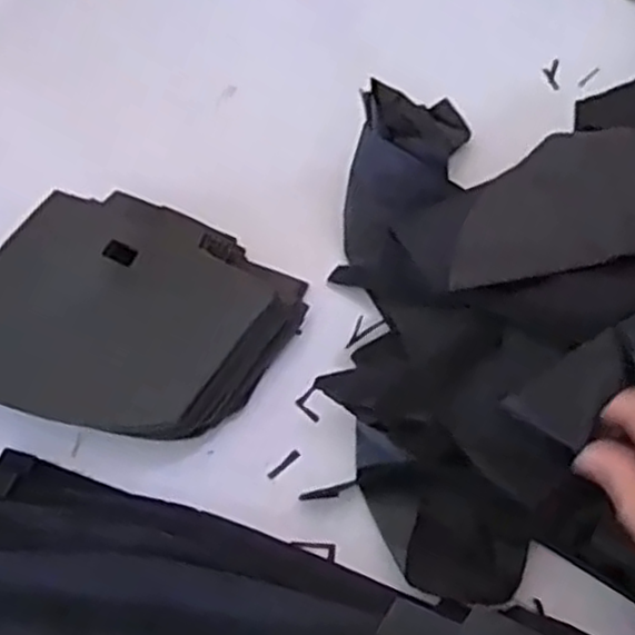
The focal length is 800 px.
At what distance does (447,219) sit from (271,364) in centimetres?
18.5

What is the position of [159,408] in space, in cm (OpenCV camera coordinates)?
(-11.3, 6.9, 60.5)

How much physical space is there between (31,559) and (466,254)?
0.39 metres

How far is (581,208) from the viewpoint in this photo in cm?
63.8

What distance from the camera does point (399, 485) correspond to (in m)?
0.58

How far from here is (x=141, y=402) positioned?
2.001 ft

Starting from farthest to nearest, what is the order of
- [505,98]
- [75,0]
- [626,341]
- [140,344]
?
[75,0], [505,98], [140,344], [626,341]

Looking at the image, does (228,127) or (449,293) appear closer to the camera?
(449,293)

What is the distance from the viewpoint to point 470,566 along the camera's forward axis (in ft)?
1.80

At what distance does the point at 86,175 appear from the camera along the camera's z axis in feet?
2.61

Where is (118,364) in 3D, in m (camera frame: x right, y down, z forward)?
(-0.145, 0.038, 0.627)

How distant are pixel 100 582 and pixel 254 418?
164 mm

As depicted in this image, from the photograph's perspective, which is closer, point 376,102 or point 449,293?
point 449,293

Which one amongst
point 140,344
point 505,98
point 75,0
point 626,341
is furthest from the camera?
point 75,0

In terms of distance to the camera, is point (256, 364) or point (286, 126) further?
point (286, 126)

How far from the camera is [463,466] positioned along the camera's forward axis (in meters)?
0.57

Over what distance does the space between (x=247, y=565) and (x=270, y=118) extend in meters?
0.44

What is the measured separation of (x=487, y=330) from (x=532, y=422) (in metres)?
0.08

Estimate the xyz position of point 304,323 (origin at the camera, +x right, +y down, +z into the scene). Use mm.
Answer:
(-9, 6, 675)

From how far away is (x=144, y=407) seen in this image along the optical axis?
60.7cm

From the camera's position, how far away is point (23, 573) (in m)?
0.59

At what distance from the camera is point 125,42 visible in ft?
2.79

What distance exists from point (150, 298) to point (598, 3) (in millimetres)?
523
